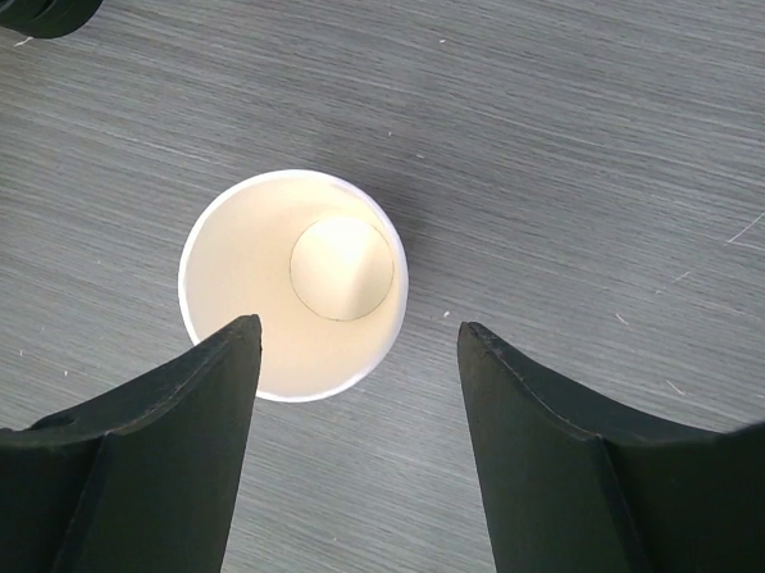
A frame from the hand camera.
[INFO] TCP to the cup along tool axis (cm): 11.3
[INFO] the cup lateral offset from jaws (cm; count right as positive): -3.9
